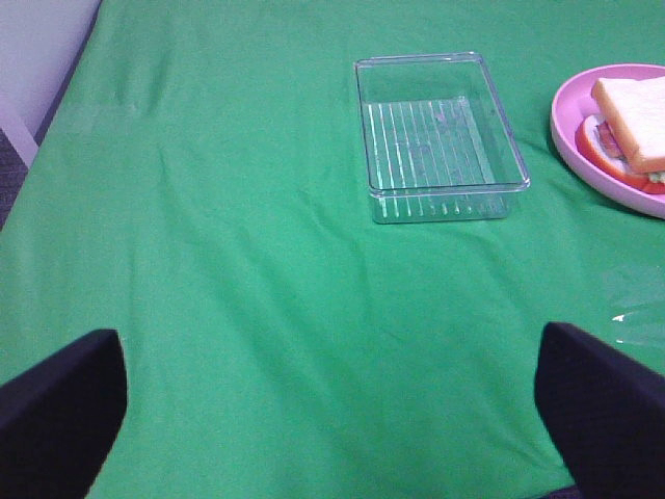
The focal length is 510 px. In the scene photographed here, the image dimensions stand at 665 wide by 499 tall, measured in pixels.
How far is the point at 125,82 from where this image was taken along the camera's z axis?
59.9 centimetres

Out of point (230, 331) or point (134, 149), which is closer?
point (230, 331)

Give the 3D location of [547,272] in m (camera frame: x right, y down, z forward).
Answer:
(0.177, 0.038, 0.423)

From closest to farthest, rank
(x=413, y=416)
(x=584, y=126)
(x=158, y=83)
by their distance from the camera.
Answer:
1. (x=413, y=416)
2. (x=584, y=126)
3. (x=158, y=83)

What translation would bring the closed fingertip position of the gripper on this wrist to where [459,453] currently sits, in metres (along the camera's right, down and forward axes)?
(0.084, 0.116, 0.216)

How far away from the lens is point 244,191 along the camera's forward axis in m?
0.49

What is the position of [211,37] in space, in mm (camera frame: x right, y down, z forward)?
(-151, -240, 655)

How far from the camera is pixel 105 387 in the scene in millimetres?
110

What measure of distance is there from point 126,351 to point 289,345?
0.400 ft

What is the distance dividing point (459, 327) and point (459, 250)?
0.07 m

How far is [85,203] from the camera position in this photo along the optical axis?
482mm

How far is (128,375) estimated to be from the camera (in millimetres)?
375

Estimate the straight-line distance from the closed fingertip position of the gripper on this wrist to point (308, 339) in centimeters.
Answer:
27.4

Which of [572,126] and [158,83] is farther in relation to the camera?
[158,83]

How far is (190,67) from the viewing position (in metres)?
0.62

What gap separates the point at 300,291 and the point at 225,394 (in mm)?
97

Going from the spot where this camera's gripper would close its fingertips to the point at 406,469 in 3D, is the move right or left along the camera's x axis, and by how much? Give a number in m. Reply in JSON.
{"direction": "right", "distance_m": 0.049}

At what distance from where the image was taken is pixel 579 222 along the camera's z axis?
45.5 centimetres

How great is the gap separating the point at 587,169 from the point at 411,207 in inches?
6.34

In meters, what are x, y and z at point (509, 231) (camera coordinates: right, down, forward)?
(0.157, 0.004, 0.451)

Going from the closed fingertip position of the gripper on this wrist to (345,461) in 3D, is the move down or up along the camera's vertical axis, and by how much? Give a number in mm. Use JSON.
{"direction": "down", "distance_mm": 120}

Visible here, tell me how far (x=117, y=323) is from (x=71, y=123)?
0.27 meters

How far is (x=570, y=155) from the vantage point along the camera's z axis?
18.64 inches

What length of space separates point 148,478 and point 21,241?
0.810 ft

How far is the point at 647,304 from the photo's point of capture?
1.320 ft

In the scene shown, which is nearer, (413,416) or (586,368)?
(586,368)

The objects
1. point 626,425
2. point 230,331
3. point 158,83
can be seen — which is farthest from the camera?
point 158,83
